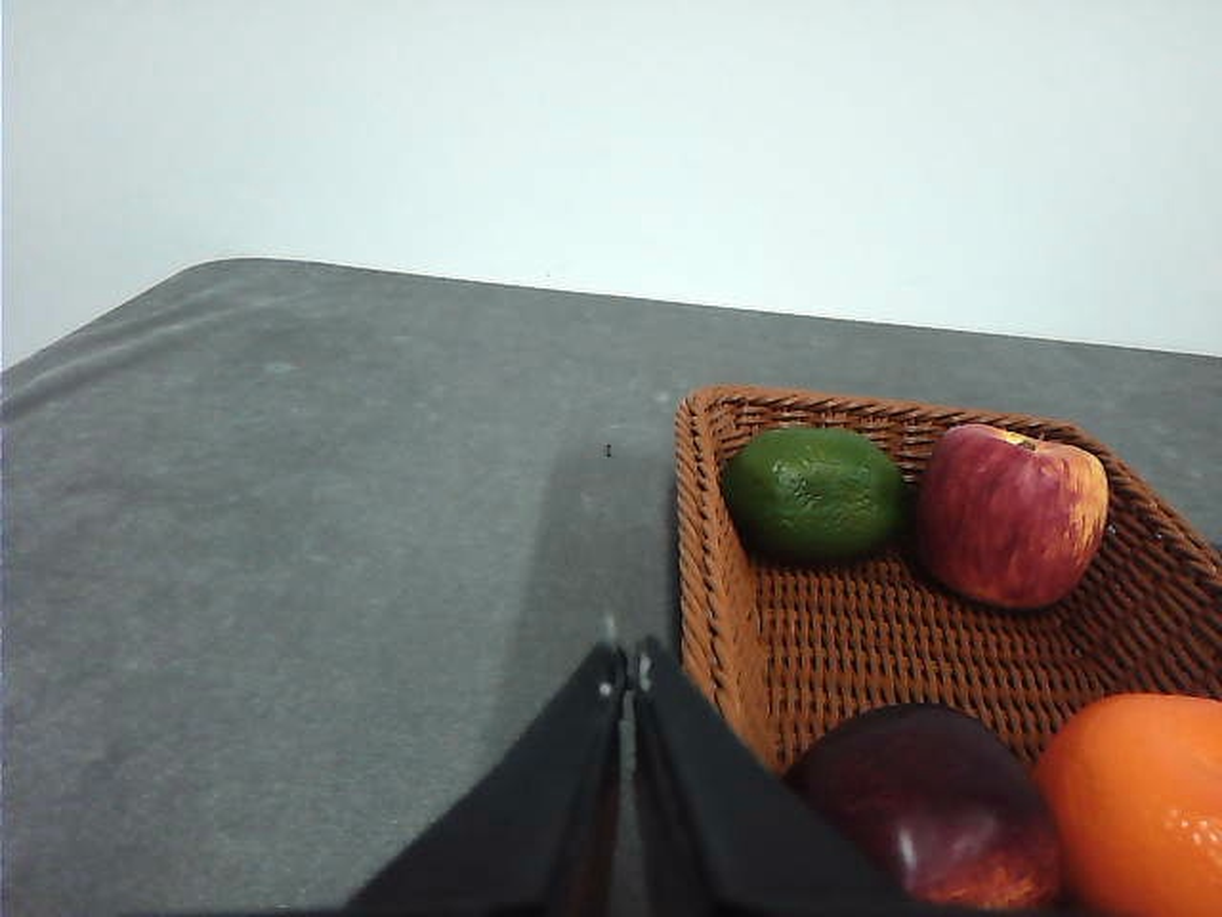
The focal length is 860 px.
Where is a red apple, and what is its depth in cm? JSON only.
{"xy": [1012, 505], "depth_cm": 33.1}
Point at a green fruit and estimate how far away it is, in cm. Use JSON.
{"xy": [812, 491], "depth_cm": 35.1}
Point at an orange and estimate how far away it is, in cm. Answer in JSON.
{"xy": [1131, 772], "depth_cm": 21.6}
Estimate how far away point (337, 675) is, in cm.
30.5
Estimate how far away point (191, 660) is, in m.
0.304
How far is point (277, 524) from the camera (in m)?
0.385
